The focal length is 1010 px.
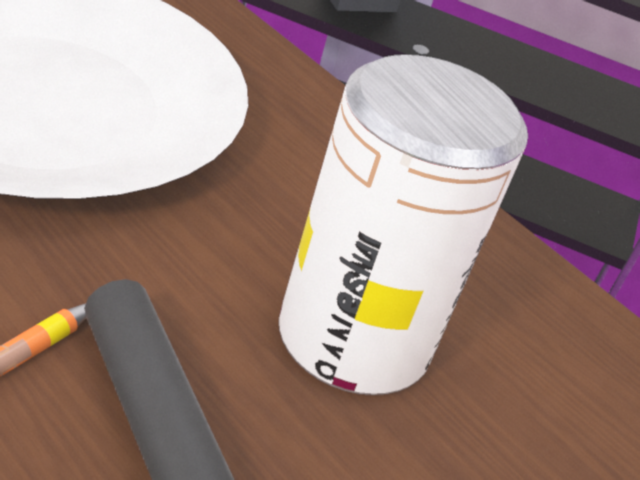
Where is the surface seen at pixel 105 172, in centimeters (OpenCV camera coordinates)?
(-9.8, -3.1, 45.8)

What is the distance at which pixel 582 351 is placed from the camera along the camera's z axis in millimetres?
455

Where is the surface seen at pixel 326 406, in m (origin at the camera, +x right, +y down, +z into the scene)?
(0.003, 0.065, 0.395)

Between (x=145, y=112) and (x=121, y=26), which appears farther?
(x=121, y=26)

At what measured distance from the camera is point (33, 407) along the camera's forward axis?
362 millimetres

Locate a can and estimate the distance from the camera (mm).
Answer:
[397, 220], 343 mm

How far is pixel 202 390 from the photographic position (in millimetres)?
386

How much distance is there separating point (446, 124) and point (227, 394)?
13.5cm

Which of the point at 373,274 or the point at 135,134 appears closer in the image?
the point at 373,274

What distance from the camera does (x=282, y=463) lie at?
1.210ft

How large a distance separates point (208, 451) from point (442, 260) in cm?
10.4

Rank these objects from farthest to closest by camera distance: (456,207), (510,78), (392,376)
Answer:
(510,78), (392,376), (456,207)

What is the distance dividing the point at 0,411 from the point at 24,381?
0.63 inches

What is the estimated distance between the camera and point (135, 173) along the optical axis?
0.45m

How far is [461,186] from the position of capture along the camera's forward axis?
33.4cm

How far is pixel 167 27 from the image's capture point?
0.55 meters

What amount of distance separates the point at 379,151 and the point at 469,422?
0.435 ft

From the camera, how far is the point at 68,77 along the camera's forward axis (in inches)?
20.40
